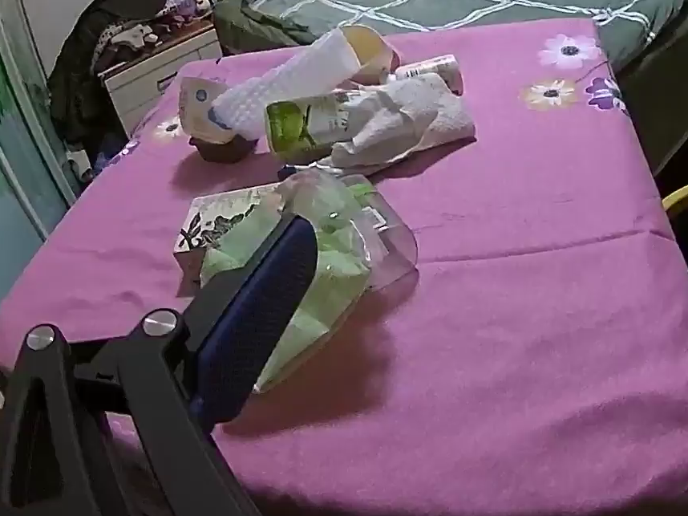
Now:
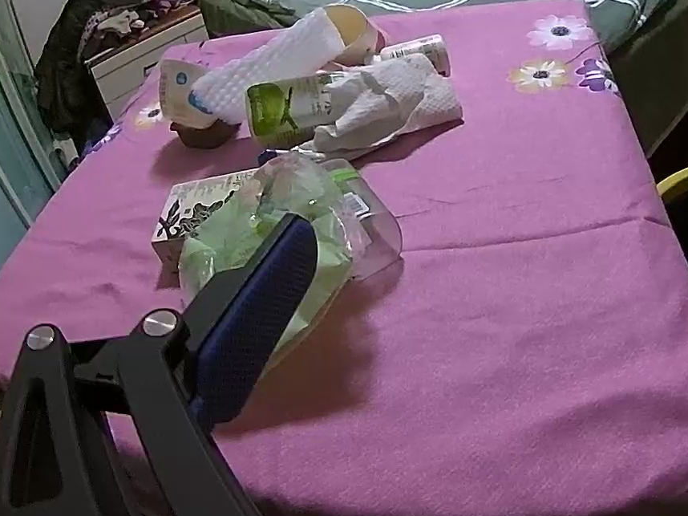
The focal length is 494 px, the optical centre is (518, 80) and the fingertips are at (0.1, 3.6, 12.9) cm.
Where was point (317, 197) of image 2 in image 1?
[337, 210]
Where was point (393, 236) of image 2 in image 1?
[408, 248]
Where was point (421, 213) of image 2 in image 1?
[436, 226]
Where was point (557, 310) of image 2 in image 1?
[566, 318]
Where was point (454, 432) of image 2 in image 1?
[468, 433]
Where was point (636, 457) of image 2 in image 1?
[639, 457]
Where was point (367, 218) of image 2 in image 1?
[384, 231]
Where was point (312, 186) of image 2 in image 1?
[332, 200]
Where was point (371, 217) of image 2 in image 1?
[388, 230]
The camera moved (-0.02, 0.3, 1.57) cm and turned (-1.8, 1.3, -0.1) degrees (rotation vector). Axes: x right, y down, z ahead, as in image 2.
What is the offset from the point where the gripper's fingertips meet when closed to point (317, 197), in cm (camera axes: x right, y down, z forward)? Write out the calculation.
Match in image 1: (337, 210)
Lens distortion: too large to triangulate
Estimated depth: about 26.6 cm
Right of the camera: about -11.8 cm
Down from the camera: about 6.8 cm
Offset = (right, down, depth) - fingertips = (-11.8, 6.8, 26.6) - (0.1, 3.6, 12.9) = (-11.9, 3.2, 13.7) cm
Is that point where the fingertips would close? no
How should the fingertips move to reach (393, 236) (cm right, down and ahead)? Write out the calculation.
Match in image 1: (408, 248)
Lens distortion: small
Without the rotation = (408, 248) rotated by (1.8, -1.3, 0.1) degrees = (397, 232)
Disparity in x = 397 - 393 = 4 px, too small to triangulate
Estimated depth: about 28.9 cm
Right of the camera: about -7.8 cm
Down from the camera: about 9.7 cm
Offset = (right, down, depth) - fingertips = (-7.8, 9.7, 28.9) - (0.1, 3.6, 12.9) = (-7.9, 6.1, 16.0) cm
Is that point where the fingertips would close? no
